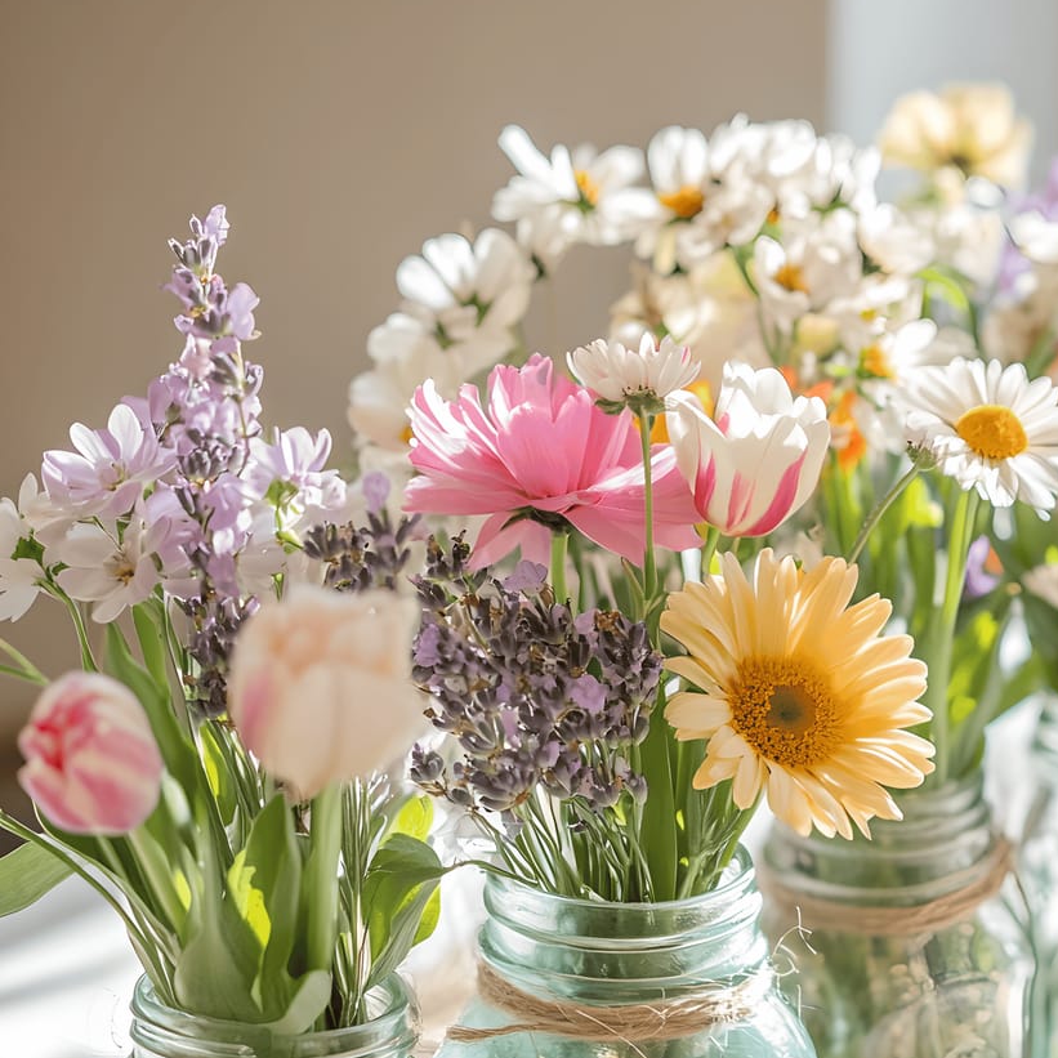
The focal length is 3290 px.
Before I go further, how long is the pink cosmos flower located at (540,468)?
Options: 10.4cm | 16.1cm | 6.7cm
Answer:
6.7cm
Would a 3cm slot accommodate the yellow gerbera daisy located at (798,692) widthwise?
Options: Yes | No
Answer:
No
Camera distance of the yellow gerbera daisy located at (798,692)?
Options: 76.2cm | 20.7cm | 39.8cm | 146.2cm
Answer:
76.2cm
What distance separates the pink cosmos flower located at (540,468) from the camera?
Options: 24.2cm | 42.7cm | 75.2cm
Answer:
75.2cm
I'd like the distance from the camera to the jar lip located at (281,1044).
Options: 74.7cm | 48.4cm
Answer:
74.7cm
